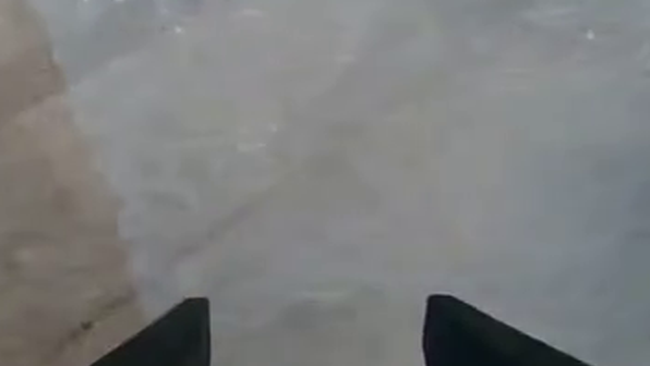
the flat wrap at x=418, y=74 left or right of hand: right
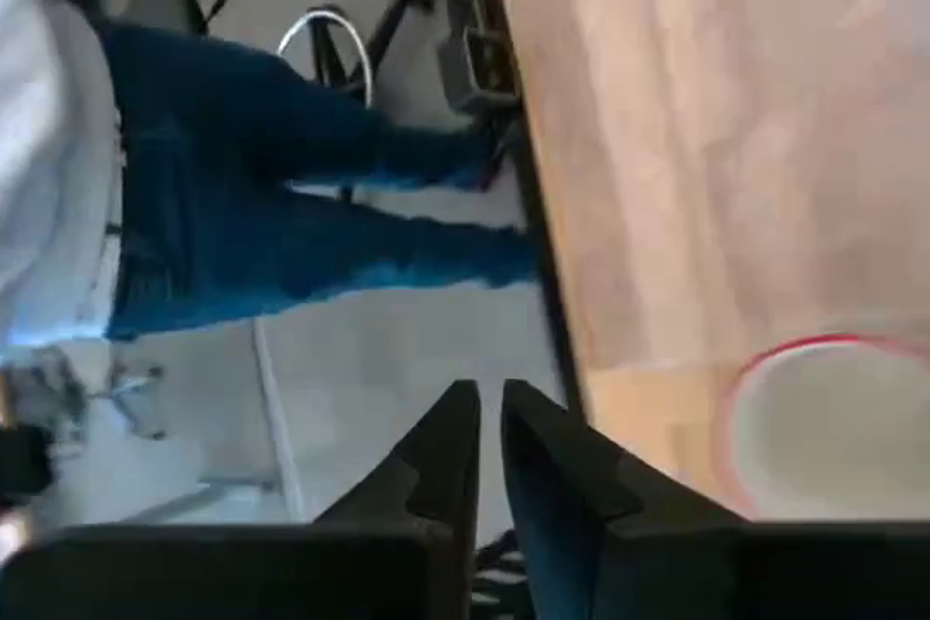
the white mug at x=849, y=422 left or right of hand: right
